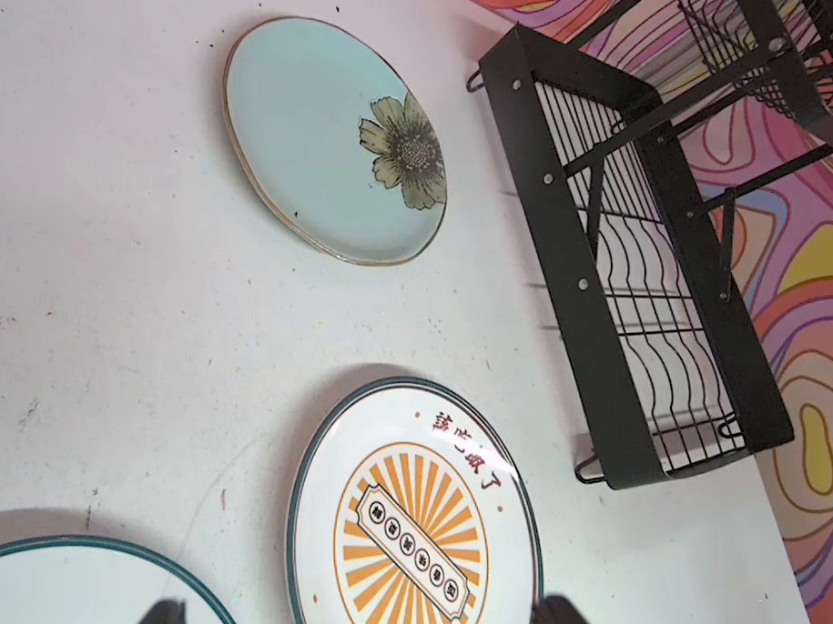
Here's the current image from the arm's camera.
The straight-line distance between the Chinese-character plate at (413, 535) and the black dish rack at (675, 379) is 15 inches.
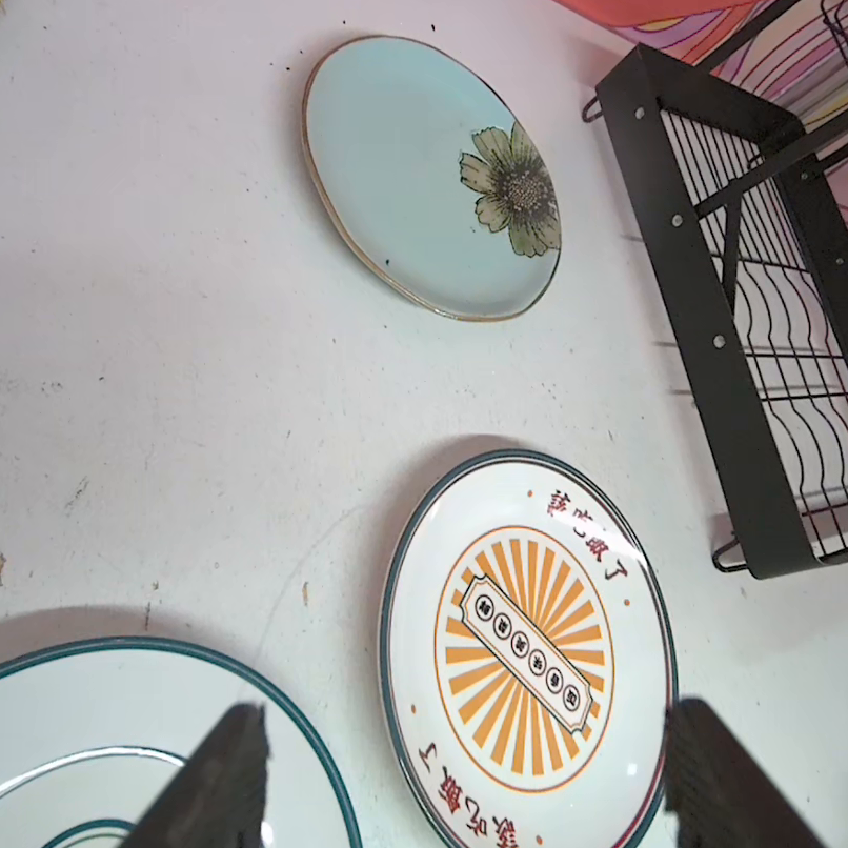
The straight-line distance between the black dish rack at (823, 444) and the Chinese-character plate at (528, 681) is 15 inches.
